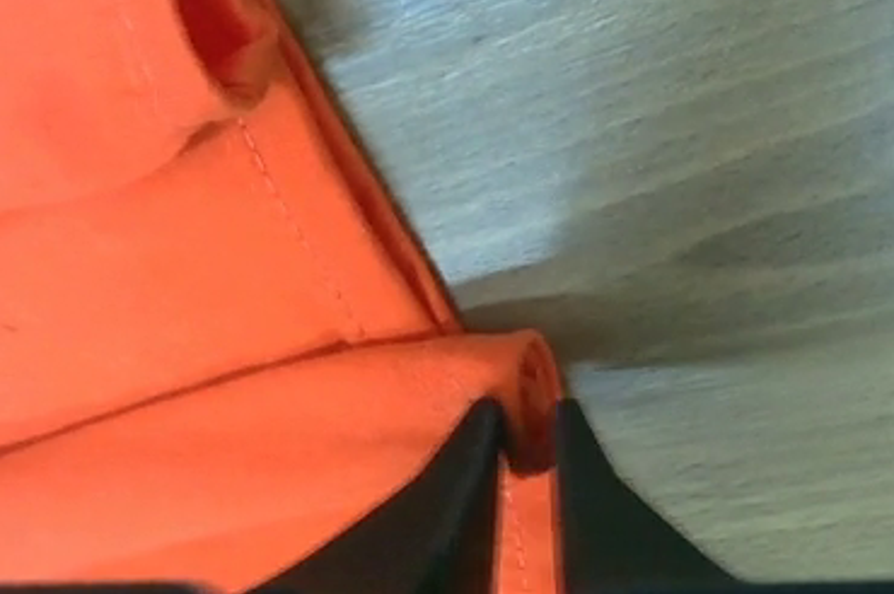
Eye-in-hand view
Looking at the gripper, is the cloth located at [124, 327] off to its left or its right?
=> left
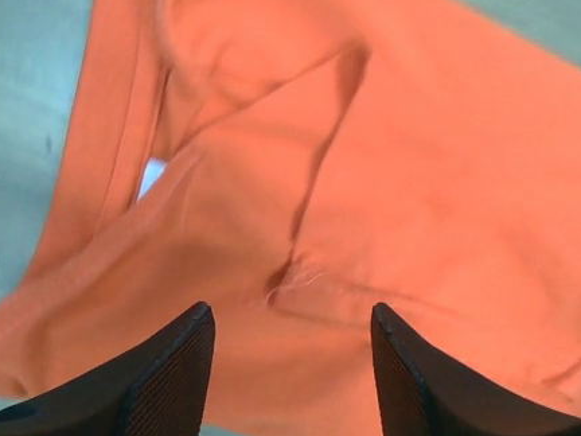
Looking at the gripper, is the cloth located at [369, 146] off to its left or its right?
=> right
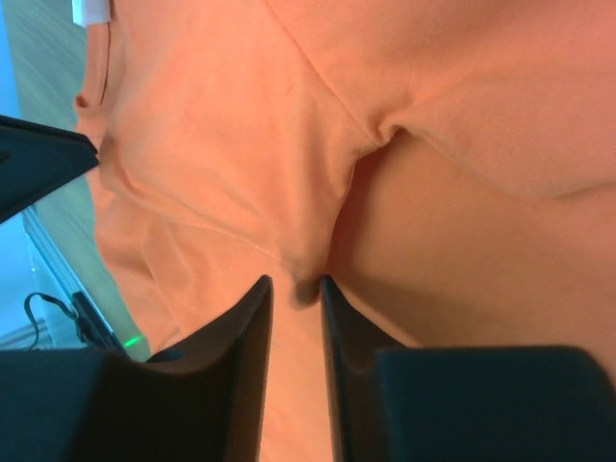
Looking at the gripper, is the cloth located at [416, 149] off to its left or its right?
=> right
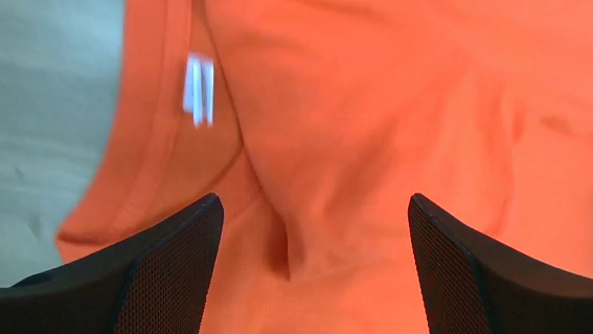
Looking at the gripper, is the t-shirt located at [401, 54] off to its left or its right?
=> right
